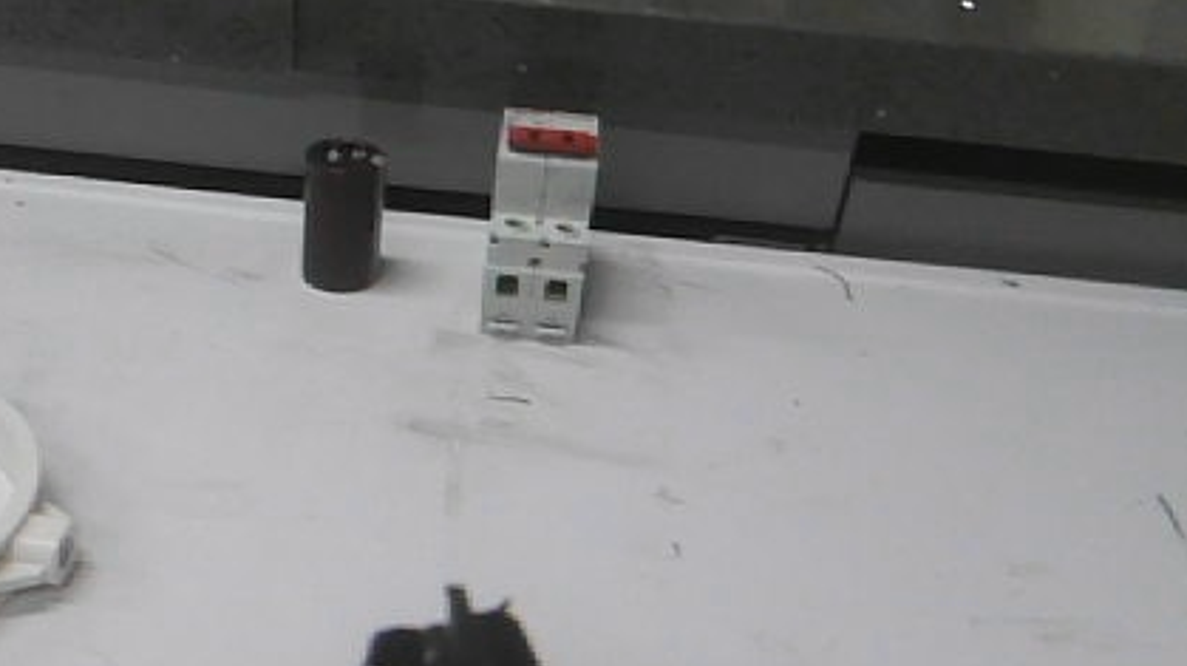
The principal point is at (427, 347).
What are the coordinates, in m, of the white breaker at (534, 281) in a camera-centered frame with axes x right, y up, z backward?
(0.037, 0.023, -0.488)
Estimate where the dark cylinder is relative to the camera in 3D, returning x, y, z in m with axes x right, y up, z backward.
(-0.030, 0.064, -0.499)
